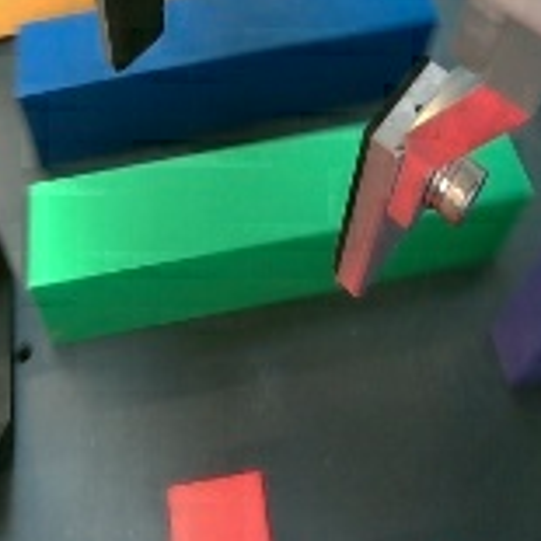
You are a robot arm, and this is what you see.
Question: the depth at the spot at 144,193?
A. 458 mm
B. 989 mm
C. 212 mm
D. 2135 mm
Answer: C.

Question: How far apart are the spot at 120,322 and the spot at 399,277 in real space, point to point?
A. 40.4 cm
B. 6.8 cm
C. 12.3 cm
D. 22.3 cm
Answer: C.

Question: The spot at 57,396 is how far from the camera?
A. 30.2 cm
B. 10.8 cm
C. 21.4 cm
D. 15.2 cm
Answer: C.

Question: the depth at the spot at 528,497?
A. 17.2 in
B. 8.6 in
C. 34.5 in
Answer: B.

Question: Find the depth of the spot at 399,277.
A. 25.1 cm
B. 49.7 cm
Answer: A.

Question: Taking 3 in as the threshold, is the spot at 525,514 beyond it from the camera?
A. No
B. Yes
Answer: B.

